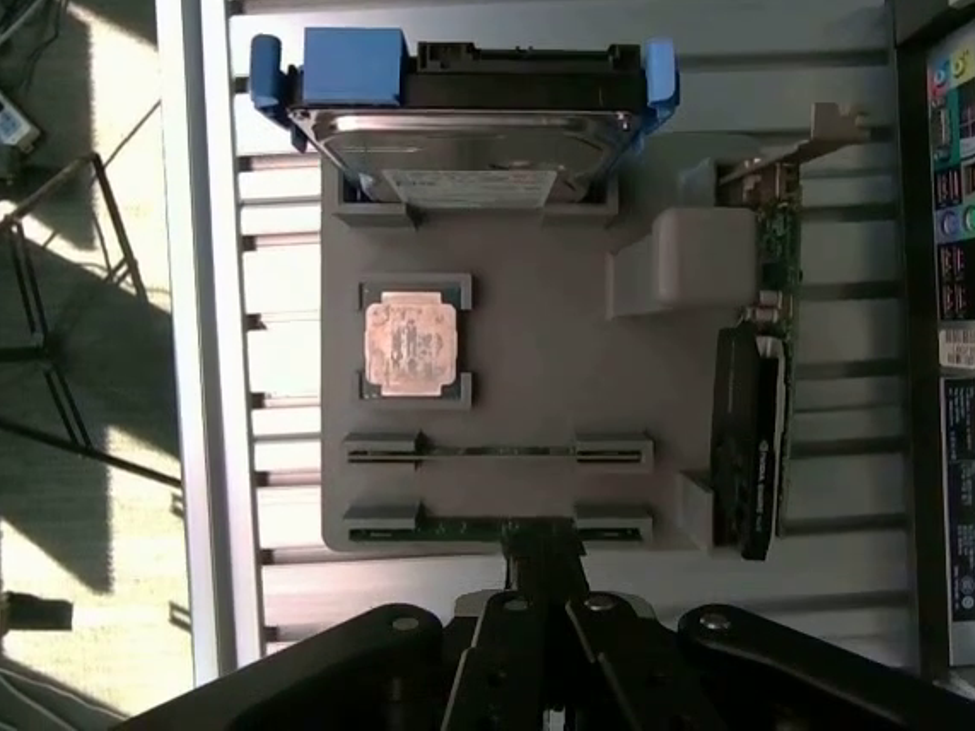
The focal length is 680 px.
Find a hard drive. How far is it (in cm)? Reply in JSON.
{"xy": [449, 125], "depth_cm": 18.9}
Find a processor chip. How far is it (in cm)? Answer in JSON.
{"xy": [412, 342], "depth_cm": 31.9}
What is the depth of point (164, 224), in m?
1.172
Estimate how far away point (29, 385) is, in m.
1.161
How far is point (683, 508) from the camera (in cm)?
32.8
